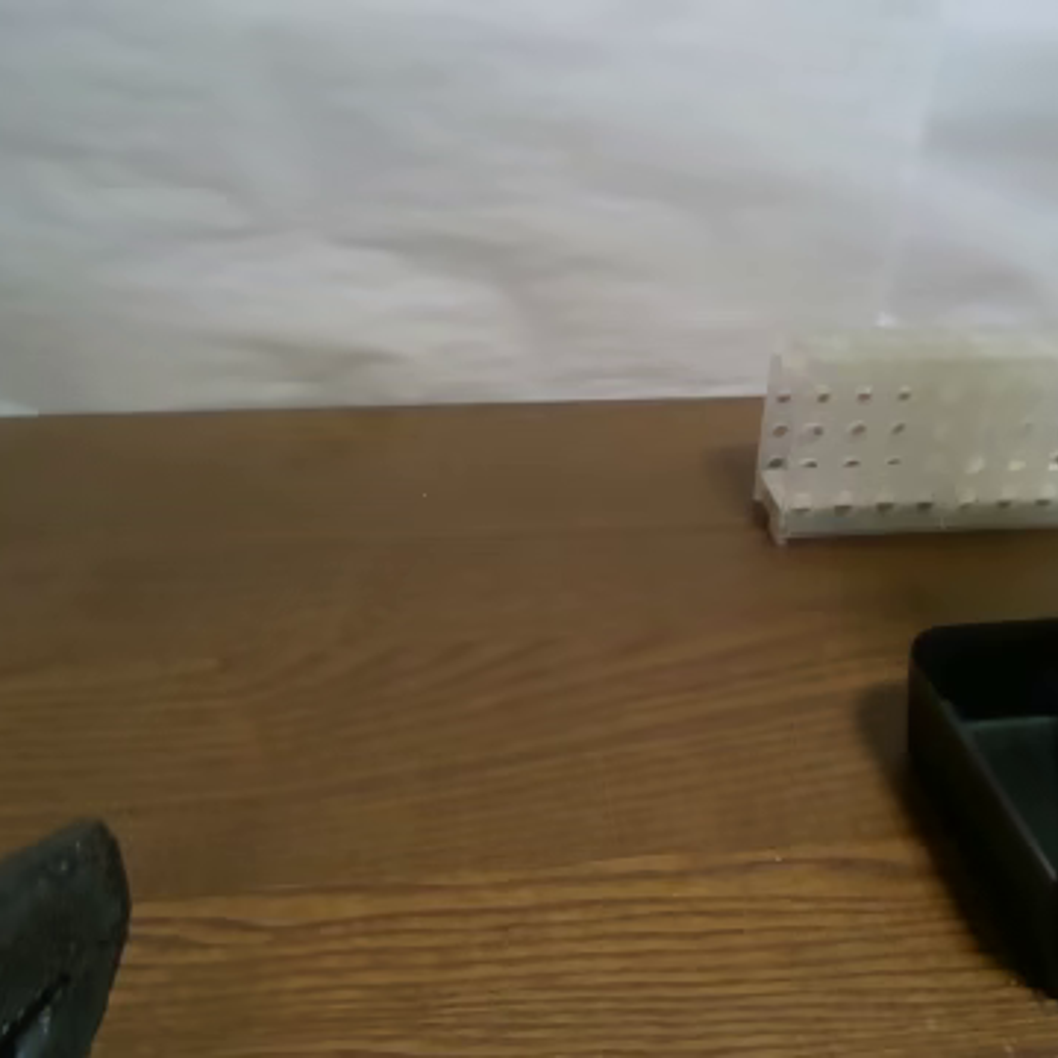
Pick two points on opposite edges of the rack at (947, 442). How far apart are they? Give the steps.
Actual span ≈ 9.9 cm
Opposite edges: (946, 333), (954, 530)
Apparent span = sqrt((954 - 946)^2 + (530 - 333)^2) = 197 px
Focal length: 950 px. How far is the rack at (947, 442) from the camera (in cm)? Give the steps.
Distance from the camera = focal length * actual span / apparent span = 950 * 9.9 / 197 = 47.7 cm
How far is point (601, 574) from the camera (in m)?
0.457
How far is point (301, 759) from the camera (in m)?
0.346
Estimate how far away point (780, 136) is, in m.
0.567
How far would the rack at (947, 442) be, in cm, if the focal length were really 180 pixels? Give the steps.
Distance from the camera = focal length * actual span / apparent span = 180 * 9.9 / 197 = 9.0 cm
